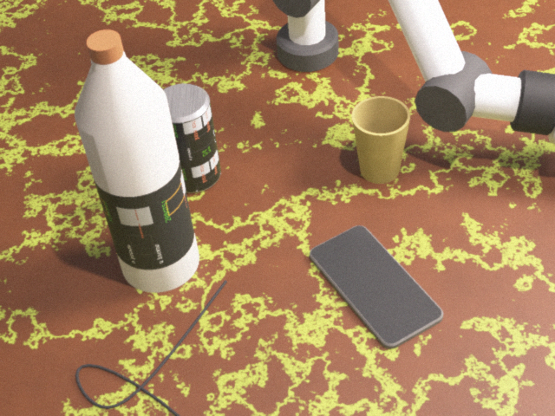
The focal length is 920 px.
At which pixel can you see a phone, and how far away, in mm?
[375, 287], 982 mm

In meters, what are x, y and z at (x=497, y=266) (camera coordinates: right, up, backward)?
(0.240, -0.064, -1.001)

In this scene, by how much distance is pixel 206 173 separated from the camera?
108.7 centimetres

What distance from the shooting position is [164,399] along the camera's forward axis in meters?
0.916

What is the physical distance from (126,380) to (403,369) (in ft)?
0.924

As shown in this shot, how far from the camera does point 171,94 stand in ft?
3.430

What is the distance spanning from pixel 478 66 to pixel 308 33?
27.1cm

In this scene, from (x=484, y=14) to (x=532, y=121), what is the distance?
0.344 meters

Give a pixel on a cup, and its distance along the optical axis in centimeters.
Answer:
[380, 147], 104.1 centimeters

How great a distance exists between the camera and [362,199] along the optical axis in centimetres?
108.1

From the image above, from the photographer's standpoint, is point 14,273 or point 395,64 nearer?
point 14,273

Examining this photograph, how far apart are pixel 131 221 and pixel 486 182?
43.1 cm

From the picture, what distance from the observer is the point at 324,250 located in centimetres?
102.1

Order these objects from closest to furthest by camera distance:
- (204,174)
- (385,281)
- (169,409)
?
1. (169,409)
2. (385,281)
3. (204,174)

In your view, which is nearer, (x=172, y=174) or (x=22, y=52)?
(x=172, y=174)

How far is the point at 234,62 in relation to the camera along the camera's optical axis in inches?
50.02

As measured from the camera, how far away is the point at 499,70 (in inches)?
48.07

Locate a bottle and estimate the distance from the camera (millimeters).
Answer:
[136,168], 868 millimeters

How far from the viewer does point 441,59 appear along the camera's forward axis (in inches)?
40.06

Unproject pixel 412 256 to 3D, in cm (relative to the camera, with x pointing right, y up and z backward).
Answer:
(15.0, -5.4, -101.8)
